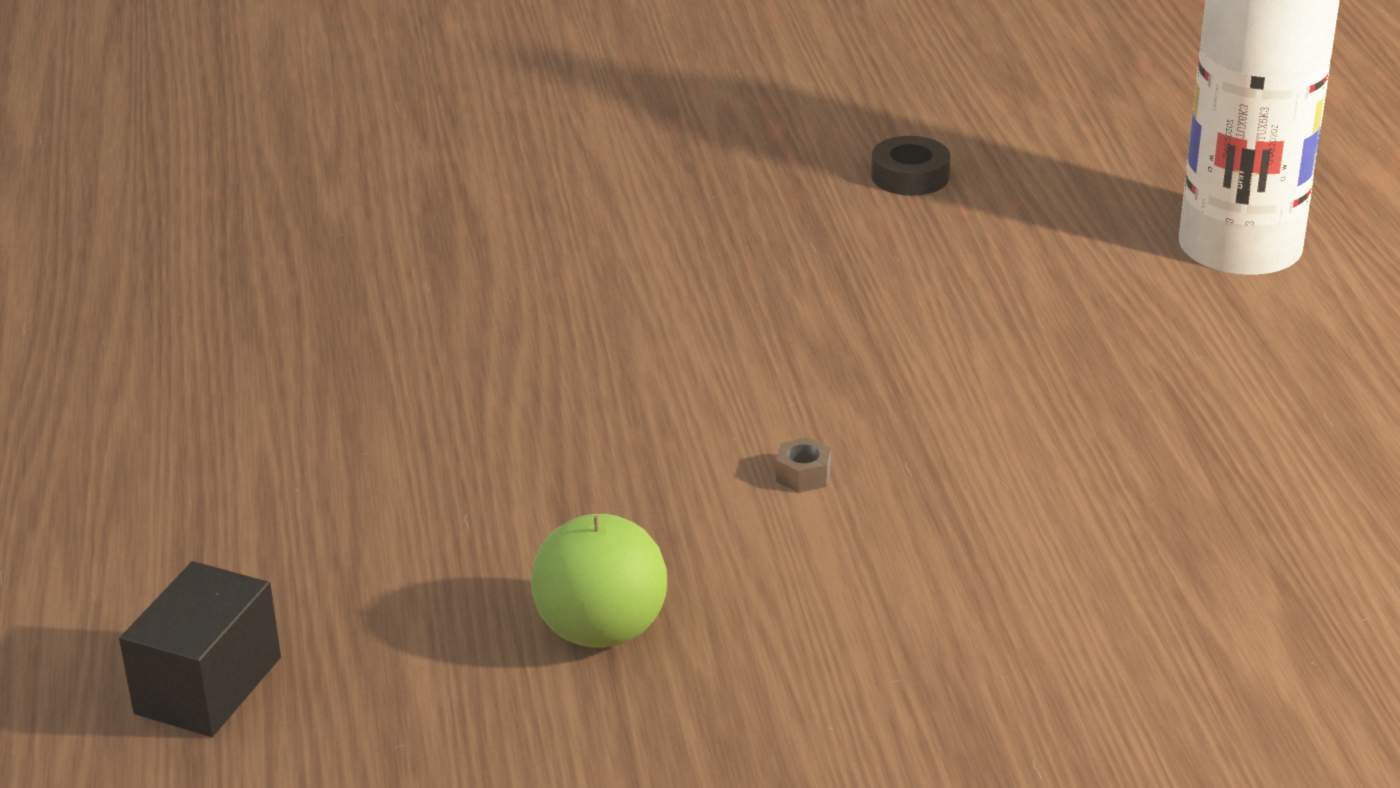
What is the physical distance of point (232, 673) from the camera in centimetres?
134.4

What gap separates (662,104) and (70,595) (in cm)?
70.4

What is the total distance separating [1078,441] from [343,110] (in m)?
0.704

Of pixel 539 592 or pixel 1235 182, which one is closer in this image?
pixel 539 592

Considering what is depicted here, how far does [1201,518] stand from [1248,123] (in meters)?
0.317

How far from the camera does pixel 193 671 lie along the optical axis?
51.72 inches

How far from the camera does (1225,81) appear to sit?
1.653 meters

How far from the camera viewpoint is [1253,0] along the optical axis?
1.610 meters

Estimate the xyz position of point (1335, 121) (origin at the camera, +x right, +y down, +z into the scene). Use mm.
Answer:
(498, -213, 1909)

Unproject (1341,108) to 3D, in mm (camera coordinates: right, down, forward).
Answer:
(507, -226, 1927)

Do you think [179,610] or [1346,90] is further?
[1346,90]

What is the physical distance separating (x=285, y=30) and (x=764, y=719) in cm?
95.6

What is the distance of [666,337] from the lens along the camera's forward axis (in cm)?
166.6

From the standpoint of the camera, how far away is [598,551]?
1.359m

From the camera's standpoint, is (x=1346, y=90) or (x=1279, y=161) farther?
(x=1346, y=90)

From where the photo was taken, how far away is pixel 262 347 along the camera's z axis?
1663mm

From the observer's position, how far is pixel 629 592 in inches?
53.44
